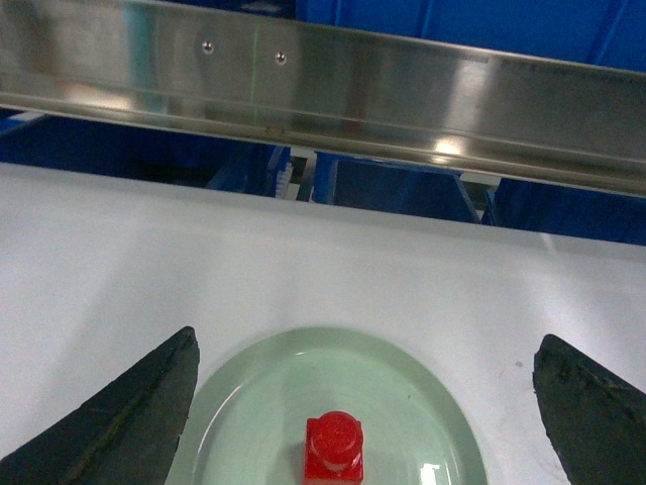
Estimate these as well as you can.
**How far from the tips of my gripper is the red block? Measure in meters.**
0.129 metres

**how far to strafe and how far to raise or lower to aim at the pale green plate
Measure in meters.**
0.065 metres to the left and 0.158 metres down

**Tool tip moves 0.1 metres along its heading. Still short of the pale green plate afterwards?**
No

